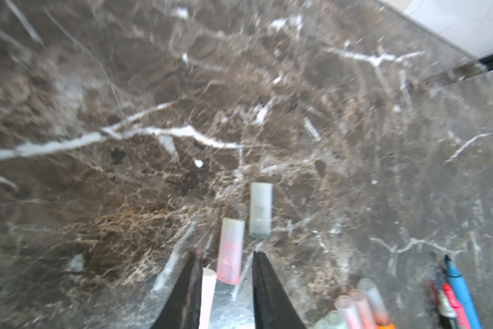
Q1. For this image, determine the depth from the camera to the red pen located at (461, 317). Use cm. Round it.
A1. 24

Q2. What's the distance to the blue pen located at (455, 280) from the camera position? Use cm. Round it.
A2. 26

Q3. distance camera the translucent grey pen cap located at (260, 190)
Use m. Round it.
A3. 0.15

